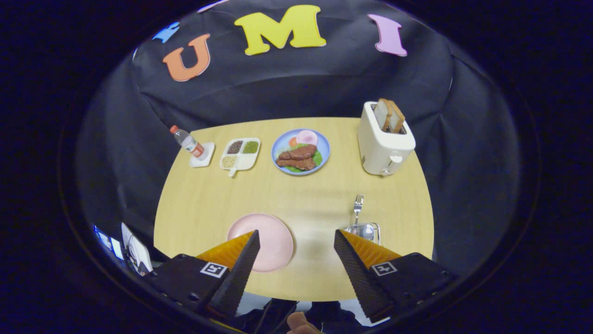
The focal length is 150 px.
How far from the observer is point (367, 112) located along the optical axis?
1.298ft

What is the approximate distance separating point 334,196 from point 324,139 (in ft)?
0.79

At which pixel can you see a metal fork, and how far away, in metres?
[357, 207], 0.358 metres

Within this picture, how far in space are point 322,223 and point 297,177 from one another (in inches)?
7.43

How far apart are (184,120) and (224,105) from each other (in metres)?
0.37

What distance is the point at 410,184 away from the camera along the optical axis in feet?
1.37

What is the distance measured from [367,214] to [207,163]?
2.085ft

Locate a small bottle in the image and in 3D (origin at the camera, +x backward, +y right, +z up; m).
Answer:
(186,140), at (-0.438, -0.439, 0.131)

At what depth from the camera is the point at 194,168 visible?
0.56m

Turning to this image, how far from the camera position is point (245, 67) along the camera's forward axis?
1.555ft

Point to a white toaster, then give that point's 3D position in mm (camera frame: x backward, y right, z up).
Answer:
(384, 143), at (-327, 209, 77)

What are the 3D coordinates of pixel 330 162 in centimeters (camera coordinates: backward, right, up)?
(-51.0, 10.2, 3.3)

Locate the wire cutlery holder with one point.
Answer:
(366, 230)

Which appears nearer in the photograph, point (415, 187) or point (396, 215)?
point (396, 215)

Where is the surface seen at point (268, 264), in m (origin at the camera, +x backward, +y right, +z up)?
(-0.330, -0.089, -0.299)

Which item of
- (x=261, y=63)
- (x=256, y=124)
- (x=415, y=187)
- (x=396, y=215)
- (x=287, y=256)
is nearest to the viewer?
(x=287, y=256)

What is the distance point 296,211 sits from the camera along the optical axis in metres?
0.43

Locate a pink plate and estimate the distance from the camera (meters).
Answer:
(270,239), 0.374 meters

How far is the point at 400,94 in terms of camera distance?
0.54 meters

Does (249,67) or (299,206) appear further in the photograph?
(249,67)

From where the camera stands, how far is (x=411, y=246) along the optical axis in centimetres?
29.8

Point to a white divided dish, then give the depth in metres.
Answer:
[240,154], 0.546 metres

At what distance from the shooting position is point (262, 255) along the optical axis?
34.6 cm
